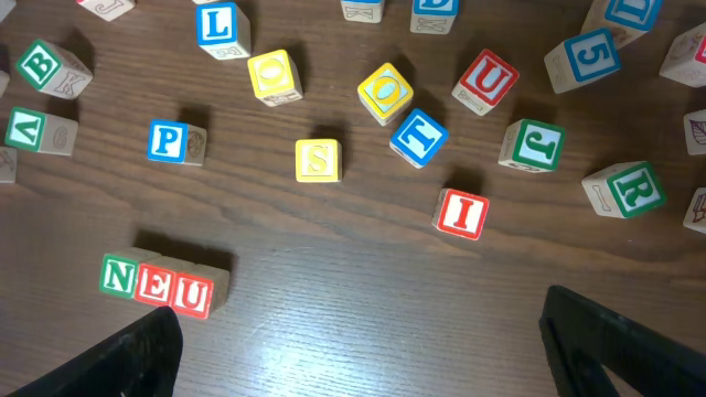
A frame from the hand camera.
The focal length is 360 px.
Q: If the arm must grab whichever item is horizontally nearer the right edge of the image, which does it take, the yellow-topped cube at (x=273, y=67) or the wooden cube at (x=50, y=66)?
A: the yellow-topped cube
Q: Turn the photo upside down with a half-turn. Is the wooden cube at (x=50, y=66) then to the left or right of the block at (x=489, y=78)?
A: right
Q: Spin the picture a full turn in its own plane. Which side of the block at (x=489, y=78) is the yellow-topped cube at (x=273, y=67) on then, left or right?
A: left
